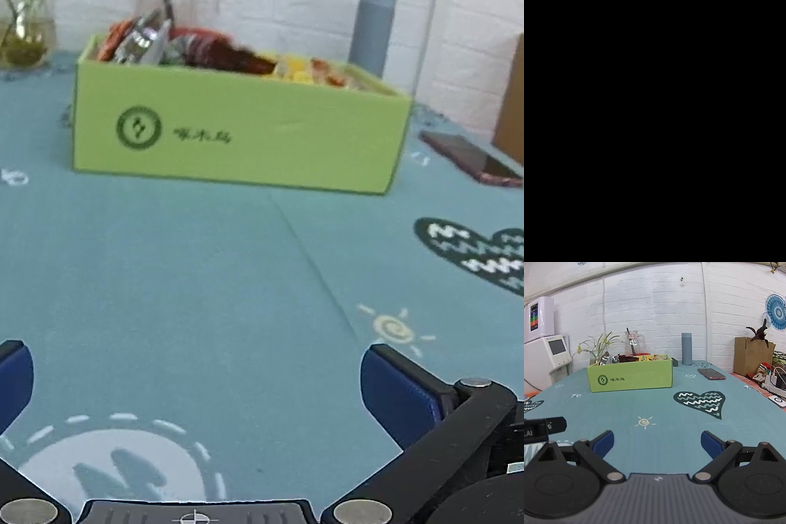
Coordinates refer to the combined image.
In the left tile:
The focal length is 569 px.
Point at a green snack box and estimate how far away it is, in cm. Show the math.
Pixel: (238, 134)
Edge pixels: (235, 182), (245, 75)
Size in pixels = √((245 − 235)² + (182 − 75)²) = 107 px
Physical size ≈ 9.0 cm
Depth = focal length × physical size / size in pixels = 569 × 9.0 / 107 = 47.9 cm
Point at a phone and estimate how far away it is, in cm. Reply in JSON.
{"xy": [470, 157], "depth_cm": 63.2}
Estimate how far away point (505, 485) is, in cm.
6.1
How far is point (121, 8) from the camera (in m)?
0.90
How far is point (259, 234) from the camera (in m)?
0.40
